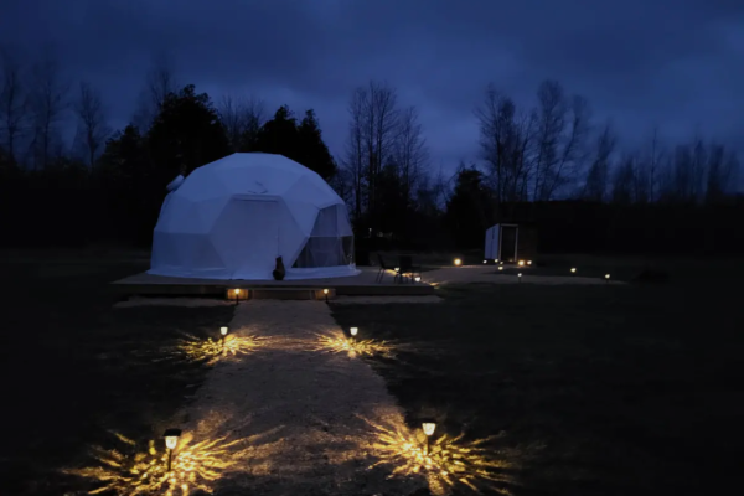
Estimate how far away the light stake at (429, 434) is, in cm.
379.5
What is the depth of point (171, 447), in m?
3.549
